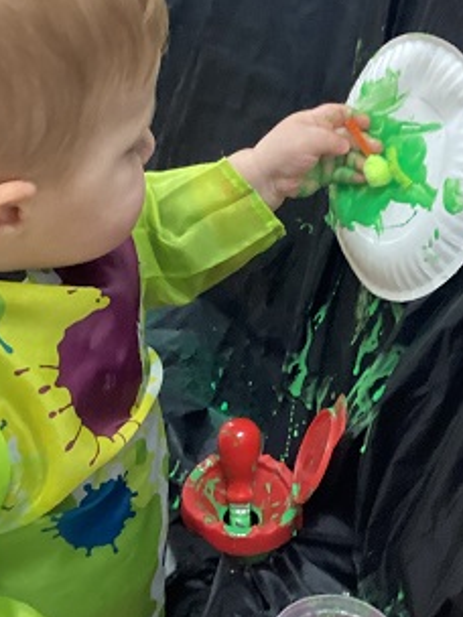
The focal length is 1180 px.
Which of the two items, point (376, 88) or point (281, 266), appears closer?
point (376, 88)

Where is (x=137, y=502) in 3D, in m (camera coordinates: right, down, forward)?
(-0.06, 0.13, 0.76)

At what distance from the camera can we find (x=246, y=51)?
957mm

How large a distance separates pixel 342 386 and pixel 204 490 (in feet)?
0.45

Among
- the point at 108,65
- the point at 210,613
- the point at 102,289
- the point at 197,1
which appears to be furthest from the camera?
the point at 197,1

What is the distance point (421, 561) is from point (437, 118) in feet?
0.96

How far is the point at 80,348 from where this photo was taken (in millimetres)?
674

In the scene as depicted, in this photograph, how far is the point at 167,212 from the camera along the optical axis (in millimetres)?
816

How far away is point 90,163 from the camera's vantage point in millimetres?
600

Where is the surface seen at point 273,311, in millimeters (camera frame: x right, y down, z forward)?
(35, 3, 991)

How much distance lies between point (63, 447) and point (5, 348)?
0.25ft

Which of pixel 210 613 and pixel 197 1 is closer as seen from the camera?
pixel 210 613

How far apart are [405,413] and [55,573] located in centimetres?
25

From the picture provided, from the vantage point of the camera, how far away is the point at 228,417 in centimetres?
103

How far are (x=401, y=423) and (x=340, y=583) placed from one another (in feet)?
0.53

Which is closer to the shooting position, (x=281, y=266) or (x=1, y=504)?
(x=1, y=504)

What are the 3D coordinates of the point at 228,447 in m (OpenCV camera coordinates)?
(0.00, 0.10, 0.89)

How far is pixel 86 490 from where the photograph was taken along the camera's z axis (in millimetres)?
717

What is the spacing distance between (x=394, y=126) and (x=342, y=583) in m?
0.34

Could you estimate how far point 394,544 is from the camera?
0.82 metres

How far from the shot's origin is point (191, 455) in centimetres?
101

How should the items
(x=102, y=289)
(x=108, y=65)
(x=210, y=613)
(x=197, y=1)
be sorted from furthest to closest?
(x=197, y=1)
(x=210, y=613)
(x=102, y=289)
(x=108, y=65)

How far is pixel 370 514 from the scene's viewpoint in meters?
0.86
